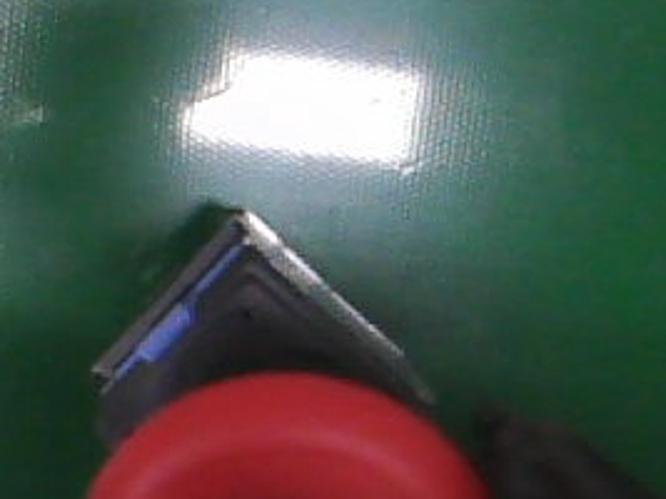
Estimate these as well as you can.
1. what's the real distance the point at (x=288, y=303) to the point at (x=140, y=368)
a. 48 millimeters b. 29 millimeters c. 18 millimeters
b. 29 millimeters
2. The point at (x=288, y=303) or the point at (x=360, y=76), which one's closer?
a. the point at (x=288, y=303) b. the point at (x=360, y=76)
a. the point at (x=288, y=303)
3. Going by depth from the camera, is the point at (x=183, y=230) the nearer one relative to the point at (x=622, y=490)?
a. No b. Yes
a. No
4. Estimate how far from the lens the point at (x=273, y=173) is.
a. 179 millimeters b. 43 millimeters c. 88 millimeters
a. 179 millimeters
5. Could you estimate how far the point at (x=205, y=121) is from the camera?
a. 248 millimeters b. 177 millimeters
b. 177 millimeters
6. What is the Euclidean distance between the point at (x=360, y=76) and the point at (x=183, y=230)?
a. 34 millimeters b. 23 millimeters
a. 34 millimeters
7. Range to the point at (x=140, y=368)?
a. 162 millimeters b. 89 millimeters c. 295 millimeters
a. 162 millimeters
